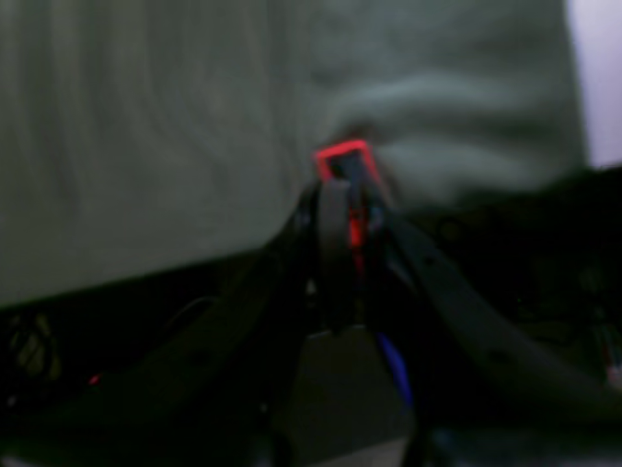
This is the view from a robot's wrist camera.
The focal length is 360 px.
Operator: Measured from the camera, is the point at x=275, y=27 farther than the point at x=403, y=278?
(1) Yes
(2) No
Robot: (1)
Operator: What's the spatial distance between the point at x=403, y=278 and the point at x=437, y=26?
(1) 395 mm
(2) 191 mm
Robot: (2)
Operator: If you stretched a string from the point at x=468, y=54 straight to the point at x=47, y=189, how long would it be?
(1) 58 mm
(2) 246 mm
(3) 120 mm
(4) 28 mm
Robot: (2)
Operator: What is the depth value of the point at x=102, y=168?
(1) 413 mm
(2) 203 mm
(3) 143 mm
(4) 290 mm
Robot: (2)
Operator: Determine the distance from the point at x=275, y=27 to the point at x=138, y=117.
(1) 19 mm
(2) 41 mm
(3) 91 mm
(4) 199 mm
Robot: (3)
Operator: How far back from the lens is the point at x=138, y=117?
(1) 205 mm
(2) 119 mm
(3) 352 mm
(4) 69 mm
Robot: (1)
